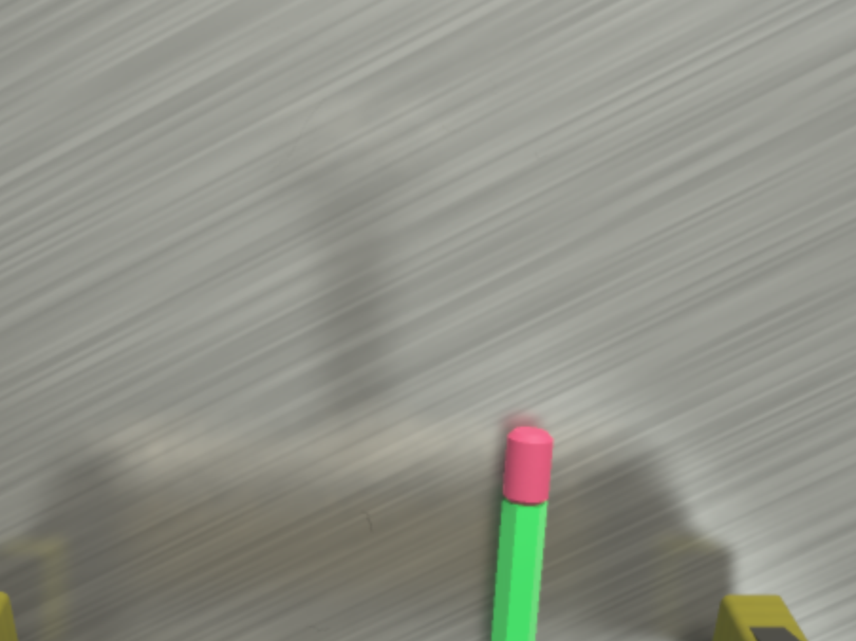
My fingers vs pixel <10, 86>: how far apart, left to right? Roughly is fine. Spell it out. Five centimetres to the left.
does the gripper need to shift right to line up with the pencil Yes.
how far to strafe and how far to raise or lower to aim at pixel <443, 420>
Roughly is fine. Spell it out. One centimetre to the right; three centimetres up.
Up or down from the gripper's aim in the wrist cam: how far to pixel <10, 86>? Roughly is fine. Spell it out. Eight centimetres up.
